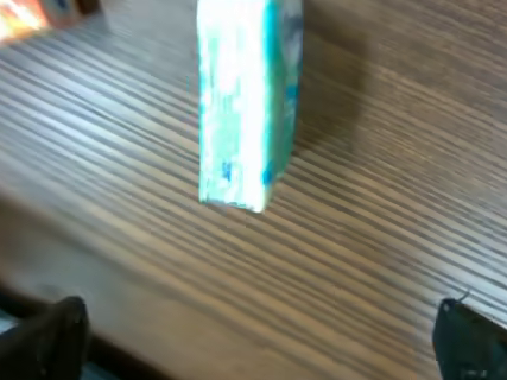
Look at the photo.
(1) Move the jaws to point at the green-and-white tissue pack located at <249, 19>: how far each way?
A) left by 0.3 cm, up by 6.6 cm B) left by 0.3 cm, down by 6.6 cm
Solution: A
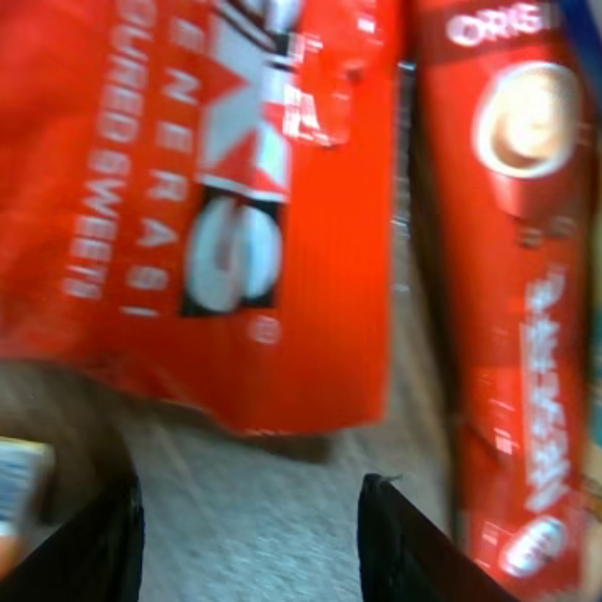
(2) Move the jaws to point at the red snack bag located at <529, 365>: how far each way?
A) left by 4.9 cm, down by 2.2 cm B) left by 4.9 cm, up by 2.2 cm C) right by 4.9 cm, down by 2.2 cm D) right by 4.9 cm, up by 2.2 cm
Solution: D
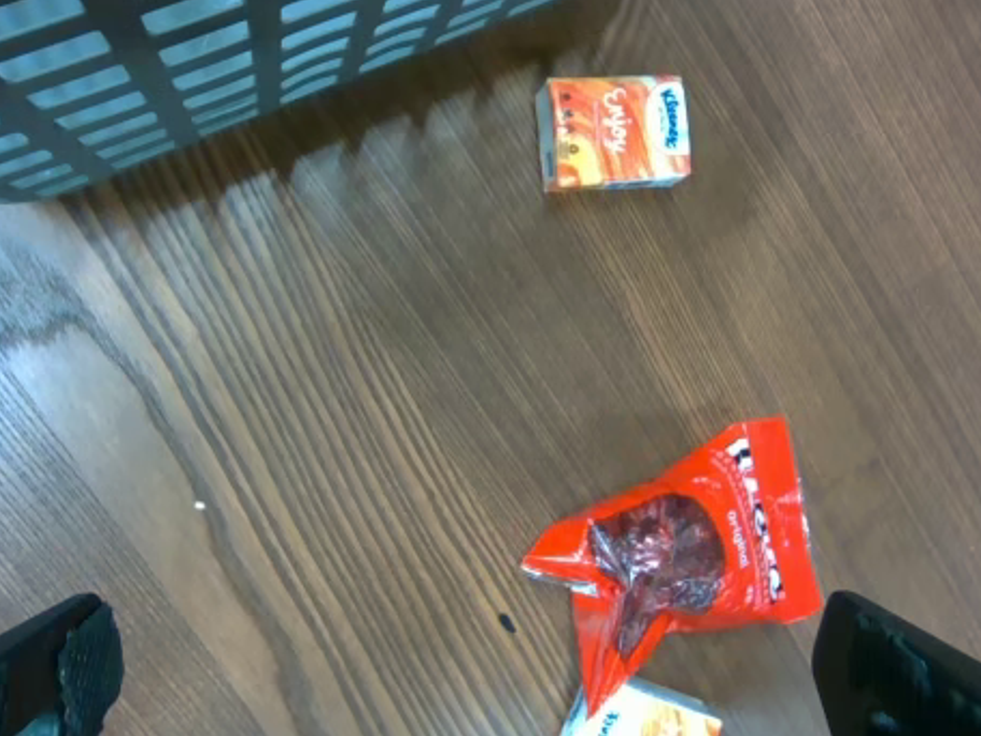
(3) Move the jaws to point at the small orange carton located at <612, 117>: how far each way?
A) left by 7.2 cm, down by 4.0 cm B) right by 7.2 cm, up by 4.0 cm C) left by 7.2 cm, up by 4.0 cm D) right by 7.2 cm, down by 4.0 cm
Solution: B
